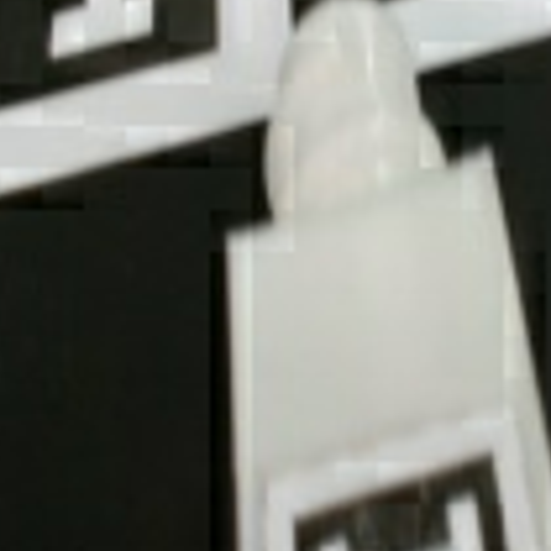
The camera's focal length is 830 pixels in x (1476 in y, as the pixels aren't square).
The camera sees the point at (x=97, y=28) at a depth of 15.9 cm.
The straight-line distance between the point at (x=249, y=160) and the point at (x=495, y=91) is 4.2 cm.
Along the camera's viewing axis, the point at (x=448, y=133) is 13.4 cm out.
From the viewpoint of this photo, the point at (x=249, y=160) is 14.0 cm away.
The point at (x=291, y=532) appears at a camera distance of 7.8 cm.
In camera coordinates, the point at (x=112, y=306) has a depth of 13.5 cm.
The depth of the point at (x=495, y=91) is 13.5 cm.
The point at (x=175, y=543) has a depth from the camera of 11.8 cm.
